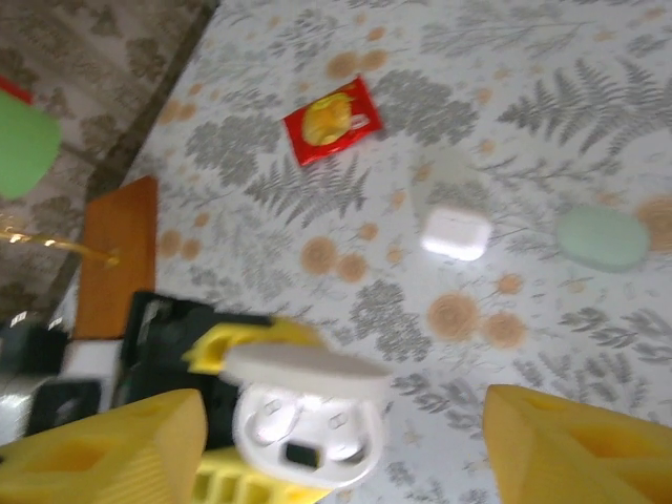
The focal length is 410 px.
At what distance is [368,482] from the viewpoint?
1.095ft

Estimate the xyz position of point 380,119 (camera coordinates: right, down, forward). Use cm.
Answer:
(4.5, -14.3, 44.1)

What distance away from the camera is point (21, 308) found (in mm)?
599

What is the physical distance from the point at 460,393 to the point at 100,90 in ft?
2.107

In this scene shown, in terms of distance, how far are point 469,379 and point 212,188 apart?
1.222ft

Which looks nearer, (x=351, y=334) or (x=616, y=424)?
(x=616, y=424)

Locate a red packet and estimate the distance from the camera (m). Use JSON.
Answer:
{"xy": [331, 120], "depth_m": 0.448}

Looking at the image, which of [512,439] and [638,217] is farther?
[638,217]

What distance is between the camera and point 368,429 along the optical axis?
0.482ft

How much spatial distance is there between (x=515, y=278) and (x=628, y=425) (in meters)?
0.284

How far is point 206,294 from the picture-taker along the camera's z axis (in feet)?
1.528

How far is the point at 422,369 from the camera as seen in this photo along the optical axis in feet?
1.131

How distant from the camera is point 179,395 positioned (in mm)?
85

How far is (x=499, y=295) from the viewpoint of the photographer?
33.8 cm

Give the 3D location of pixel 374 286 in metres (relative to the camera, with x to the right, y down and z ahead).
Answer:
(0.033, 0.032, 0.386)

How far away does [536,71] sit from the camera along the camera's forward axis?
387 millimetres

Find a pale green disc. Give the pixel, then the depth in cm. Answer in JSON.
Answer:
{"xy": [601, 237], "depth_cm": 29.9}

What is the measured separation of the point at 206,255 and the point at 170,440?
0.428 metres

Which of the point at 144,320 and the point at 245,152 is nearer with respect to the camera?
the point at 144,320
